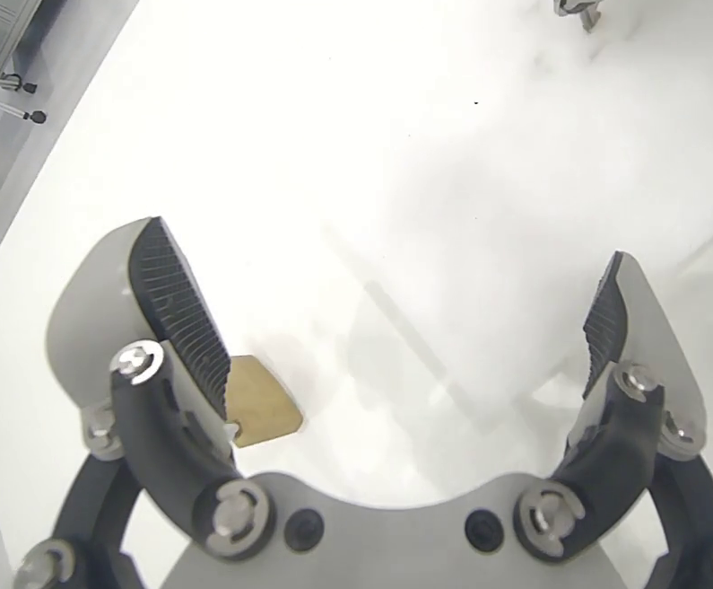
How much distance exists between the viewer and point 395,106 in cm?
18.3

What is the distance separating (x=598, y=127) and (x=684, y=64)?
3.4cm

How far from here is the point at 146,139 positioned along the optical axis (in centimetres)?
28.8

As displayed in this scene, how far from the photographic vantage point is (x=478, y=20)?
0.16 m

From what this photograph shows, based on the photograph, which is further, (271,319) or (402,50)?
(271,319)

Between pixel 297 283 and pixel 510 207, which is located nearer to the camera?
pixel 510 207

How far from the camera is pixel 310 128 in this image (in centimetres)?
21.0

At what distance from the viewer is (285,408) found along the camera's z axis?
0.20m

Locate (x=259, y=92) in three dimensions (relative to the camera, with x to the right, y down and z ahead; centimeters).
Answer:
(-5.5, -11.2, 23.2)

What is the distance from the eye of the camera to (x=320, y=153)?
0.673 ft

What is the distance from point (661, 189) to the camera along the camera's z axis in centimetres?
12.6

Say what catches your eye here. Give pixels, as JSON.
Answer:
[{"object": "key", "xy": [586, 17]}]

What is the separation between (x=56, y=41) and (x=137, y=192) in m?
2.91

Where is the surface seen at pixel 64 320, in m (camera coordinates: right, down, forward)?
(-0.056, 0.005, 0.088)

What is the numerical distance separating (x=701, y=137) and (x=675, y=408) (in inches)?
3.70

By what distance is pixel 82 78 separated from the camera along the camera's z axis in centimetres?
207.6

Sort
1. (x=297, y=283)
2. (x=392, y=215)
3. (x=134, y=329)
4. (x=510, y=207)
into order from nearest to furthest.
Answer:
1. (x=134, y=329)
2. (x=510, y=207)
3. (x=392, y=215)
4. (x=297, y=283)

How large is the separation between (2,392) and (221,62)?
317 millimetres
